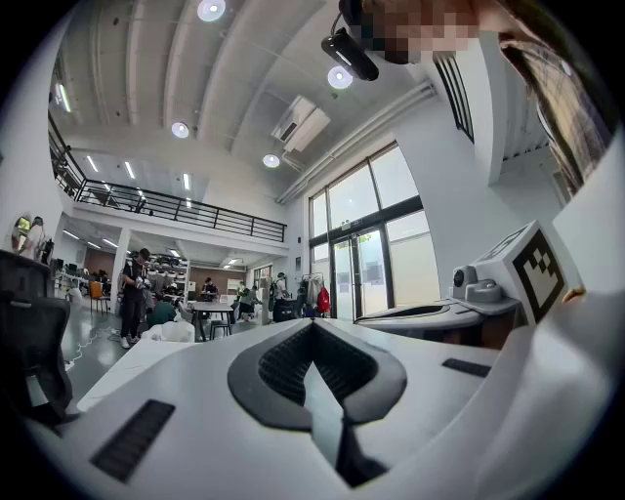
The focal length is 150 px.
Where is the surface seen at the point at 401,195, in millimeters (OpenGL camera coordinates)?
(1932, 1122, -2758)

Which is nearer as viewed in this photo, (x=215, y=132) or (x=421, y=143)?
(x=421, y=143)

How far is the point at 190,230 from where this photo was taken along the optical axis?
3.479 meters

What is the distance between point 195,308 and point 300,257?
3.222 meters

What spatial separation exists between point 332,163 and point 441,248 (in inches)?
143.61

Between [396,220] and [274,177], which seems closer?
[396,220]

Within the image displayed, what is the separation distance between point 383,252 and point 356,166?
2555 millimetres

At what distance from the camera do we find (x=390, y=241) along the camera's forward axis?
9.504ft

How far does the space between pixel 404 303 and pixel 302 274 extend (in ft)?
9.539

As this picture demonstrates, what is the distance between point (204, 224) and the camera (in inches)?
159.31

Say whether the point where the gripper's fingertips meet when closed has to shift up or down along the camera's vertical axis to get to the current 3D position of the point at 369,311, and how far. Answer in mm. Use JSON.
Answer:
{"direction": "down", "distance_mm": 1336}

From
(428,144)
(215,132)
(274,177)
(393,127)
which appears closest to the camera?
(428,144)

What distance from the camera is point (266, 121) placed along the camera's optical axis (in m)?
3.543

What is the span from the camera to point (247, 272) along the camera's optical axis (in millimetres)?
7696

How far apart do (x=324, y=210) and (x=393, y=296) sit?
3.206 meters

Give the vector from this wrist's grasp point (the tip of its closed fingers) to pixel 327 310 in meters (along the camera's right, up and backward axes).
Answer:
(0.399, -1.475, -3.357)

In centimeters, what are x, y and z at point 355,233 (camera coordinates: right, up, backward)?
(111.5, 36.0, -356.9)

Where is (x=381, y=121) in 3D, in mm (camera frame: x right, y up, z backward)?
(1662, 3007, -2653)

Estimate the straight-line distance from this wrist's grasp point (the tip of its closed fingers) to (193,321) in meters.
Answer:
2.760

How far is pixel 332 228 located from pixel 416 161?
2.691 m

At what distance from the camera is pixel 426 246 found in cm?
231.5

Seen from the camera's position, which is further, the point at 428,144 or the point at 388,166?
the point at 388,166

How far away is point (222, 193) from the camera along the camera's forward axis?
14.745 ft

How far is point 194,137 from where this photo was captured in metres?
3.821

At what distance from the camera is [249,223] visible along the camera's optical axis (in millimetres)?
4922

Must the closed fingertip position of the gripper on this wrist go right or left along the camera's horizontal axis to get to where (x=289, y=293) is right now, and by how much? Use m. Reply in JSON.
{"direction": "left", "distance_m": 0.735}

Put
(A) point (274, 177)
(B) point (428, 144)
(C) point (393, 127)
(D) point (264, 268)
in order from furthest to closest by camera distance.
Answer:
(D) point (264, 268) > (A) point (274, 177) > (C) point (393, 127) > (B) point (428, 144)
